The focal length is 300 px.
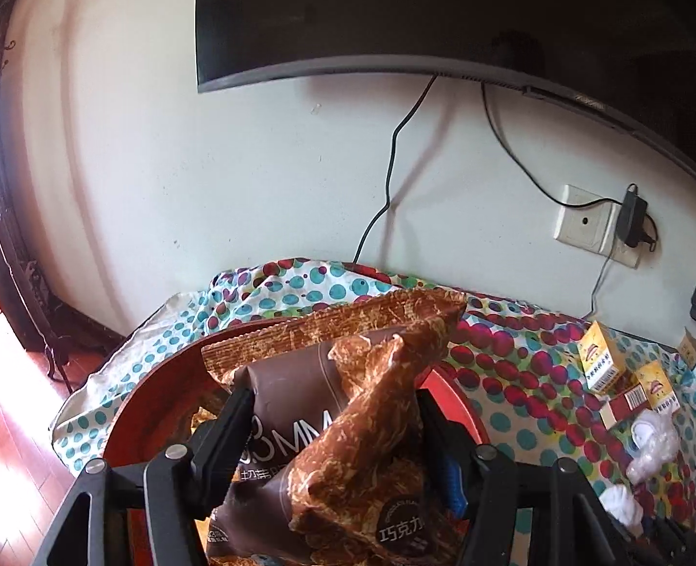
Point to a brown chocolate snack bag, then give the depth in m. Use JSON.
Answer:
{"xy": [336, 428], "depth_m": 0.082}

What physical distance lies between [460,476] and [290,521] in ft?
0.161

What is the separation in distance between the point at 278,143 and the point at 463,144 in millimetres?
276

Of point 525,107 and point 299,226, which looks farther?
point 299,226

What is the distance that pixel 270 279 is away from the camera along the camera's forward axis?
44.6cm

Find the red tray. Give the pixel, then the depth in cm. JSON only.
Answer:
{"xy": [142, 413], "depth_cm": 21.5}

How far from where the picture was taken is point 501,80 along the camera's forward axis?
0.222 metres

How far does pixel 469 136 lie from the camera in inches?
13.47

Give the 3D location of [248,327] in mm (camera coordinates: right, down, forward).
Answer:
(-106, 46, 307)

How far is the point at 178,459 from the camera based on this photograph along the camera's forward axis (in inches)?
2.35

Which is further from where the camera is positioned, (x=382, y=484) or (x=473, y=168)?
(x=473, y=168)

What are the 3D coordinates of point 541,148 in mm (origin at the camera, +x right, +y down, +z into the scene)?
(261, -188, 312)

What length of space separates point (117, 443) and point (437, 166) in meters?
0.486

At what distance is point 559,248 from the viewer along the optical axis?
36.5 centimetres

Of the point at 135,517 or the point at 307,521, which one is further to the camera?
the point at 135,517

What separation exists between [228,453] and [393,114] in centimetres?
41.4

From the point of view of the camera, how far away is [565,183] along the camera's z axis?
0.318m

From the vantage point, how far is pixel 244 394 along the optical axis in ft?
0.313

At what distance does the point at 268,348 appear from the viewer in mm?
126
